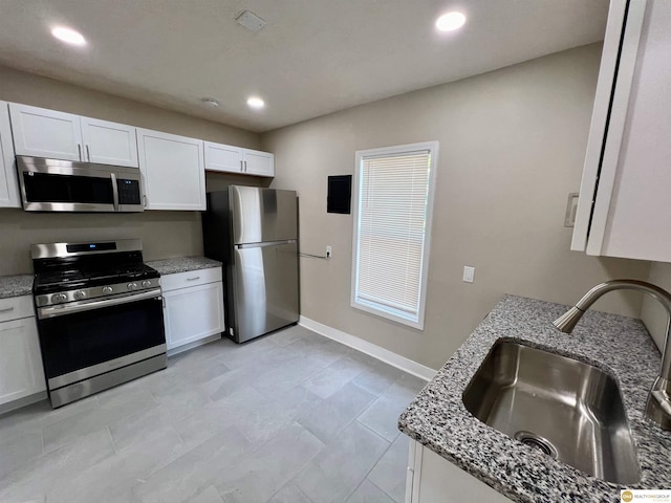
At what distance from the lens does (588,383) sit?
1.12 metres

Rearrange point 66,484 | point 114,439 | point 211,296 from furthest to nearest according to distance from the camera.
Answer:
point 211,296 → point 114,439 → point 66,484

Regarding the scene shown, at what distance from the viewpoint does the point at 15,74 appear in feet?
6.93

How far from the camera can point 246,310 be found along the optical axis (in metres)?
3.04

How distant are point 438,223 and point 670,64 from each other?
1.68m

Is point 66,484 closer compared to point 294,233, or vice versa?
point 66,484

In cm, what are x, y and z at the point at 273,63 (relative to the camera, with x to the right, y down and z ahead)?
(-44, -134, 193)

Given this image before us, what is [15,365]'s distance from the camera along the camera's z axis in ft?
6.36

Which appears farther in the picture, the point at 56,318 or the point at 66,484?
the point at 56,318

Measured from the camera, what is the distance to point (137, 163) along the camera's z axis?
2543mm

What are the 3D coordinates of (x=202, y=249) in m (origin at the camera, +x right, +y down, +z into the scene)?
(-1.65, -0.02, 3.37)

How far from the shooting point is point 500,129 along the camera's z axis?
1.93 metres

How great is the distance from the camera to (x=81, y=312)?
2.07 metres

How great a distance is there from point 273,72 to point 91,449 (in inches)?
112

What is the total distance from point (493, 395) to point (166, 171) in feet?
10.5

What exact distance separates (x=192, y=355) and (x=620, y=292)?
3.53 meters

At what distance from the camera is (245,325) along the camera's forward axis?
3.04 meters

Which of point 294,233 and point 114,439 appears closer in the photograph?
point 114,439

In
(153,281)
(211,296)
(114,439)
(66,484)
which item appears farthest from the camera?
(211,296)

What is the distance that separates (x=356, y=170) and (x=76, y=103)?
101 inches

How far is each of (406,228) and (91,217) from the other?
2.97 m

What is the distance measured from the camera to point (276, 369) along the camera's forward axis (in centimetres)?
260

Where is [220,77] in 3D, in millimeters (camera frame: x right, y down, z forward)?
(-904, -1374, 2129)
